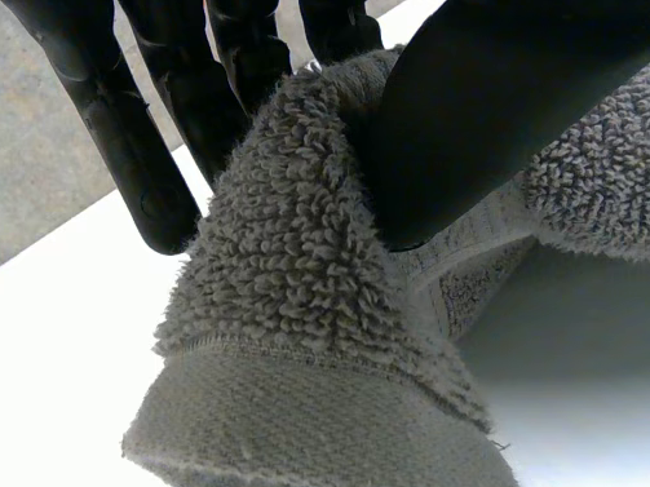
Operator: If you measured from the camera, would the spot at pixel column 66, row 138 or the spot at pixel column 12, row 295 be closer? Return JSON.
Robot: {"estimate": "spot at pixel column 12, row 295"}
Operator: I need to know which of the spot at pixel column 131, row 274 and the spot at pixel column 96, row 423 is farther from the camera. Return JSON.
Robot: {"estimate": "spot at pixel column 131, row 274"}
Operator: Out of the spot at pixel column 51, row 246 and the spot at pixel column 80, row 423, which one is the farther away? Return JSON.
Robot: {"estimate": "spot at pixel column 51, row 246"}
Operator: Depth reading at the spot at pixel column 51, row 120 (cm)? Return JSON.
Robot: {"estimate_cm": 65.1}
